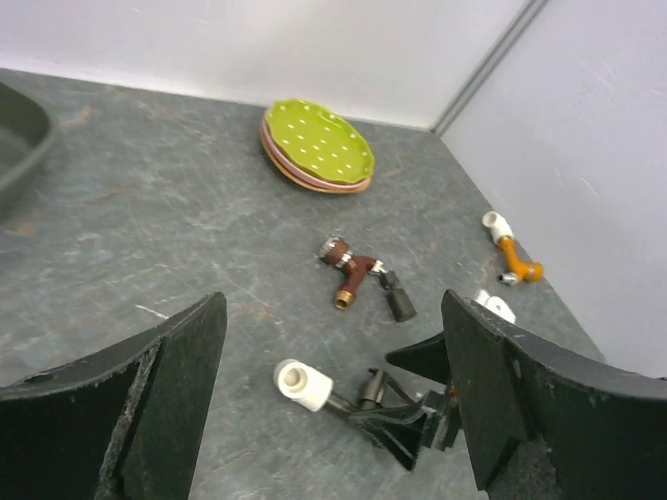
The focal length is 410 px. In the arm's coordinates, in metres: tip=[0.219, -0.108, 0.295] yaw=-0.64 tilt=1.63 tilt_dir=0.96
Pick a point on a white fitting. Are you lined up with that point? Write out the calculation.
White fitting: at (306, 385)
Going straight down, the gripper lands at: (189, 485)
Error right in the image ≈ 0.084 m
Error up in the image ≈ 0.088 m
Image right, in the arm's axes = (cos(yaw), sin(yaw)) = (cos(-0.64), sin(-0.64)) = (0.802, -0.597)
Image up, in the arm's axes = (-sin(yaw), cos(yaw)) = (0.597, 0.802)
Move = error right × image right + error up × image up = 0.084 × (0.802, -0.597) + 0.088 × (0.597, 0.802) = (0.120, 0.020) m
New position = tip + move = (0.219, -0.108) + (0.120, 0.020) = (0.339, -0.088) m
Distance to move = √(0.120² + 0.020²) = 0.122 m
Lined up (within 0.02 m)? 0.122 ≥ 0.02, so no
